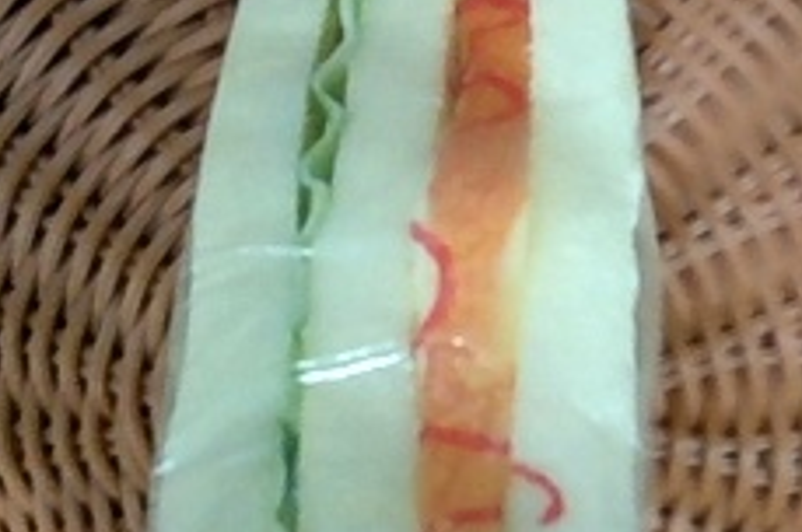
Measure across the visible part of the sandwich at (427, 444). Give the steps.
Actual size: about 5.0 cm
Edge pixels: (165, 418), (646, 467)
Size in the image = sqrt((646 - 165)^2 + (467 - 418)^2) = 483 px
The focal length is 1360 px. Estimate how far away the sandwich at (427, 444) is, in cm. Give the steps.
Distance = focal length * actual size / size in the image = 1360 * 5.0 / 483 = 14.1 cm
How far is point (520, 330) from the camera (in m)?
0.14
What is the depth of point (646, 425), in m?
0.14
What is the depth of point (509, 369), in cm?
14.0
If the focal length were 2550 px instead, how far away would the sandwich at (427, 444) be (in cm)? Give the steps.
Distance = focal length * actual size / size in the image = 2550 * 5.0 / 483 = 26.4 cm
